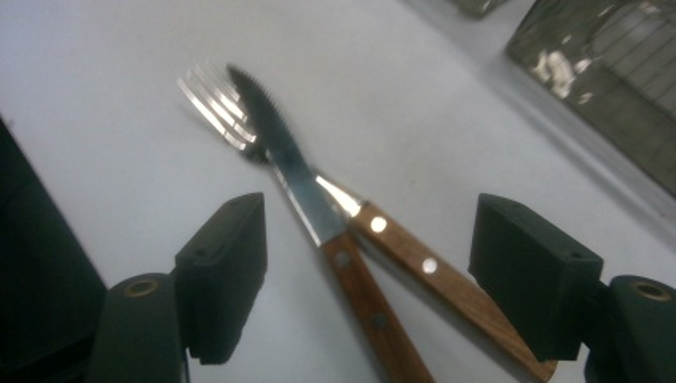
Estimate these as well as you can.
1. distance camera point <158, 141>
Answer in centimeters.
17.1
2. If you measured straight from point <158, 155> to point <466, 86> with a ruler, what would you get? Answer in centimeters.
16.9
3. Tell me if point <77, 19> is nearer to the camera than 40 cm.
Yep
